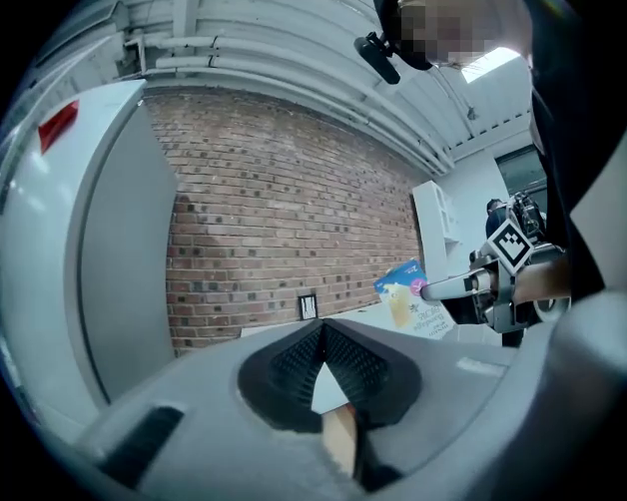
the box at pixel (410, 294) depth from viewpoint - 21.7 cm
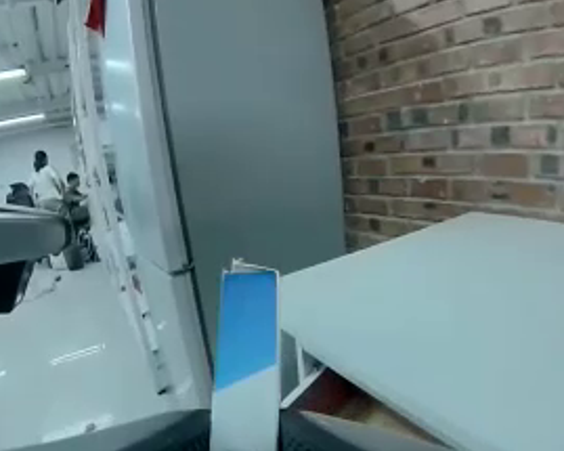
point (191, 334) depth from viewpoint - 70.4 cm
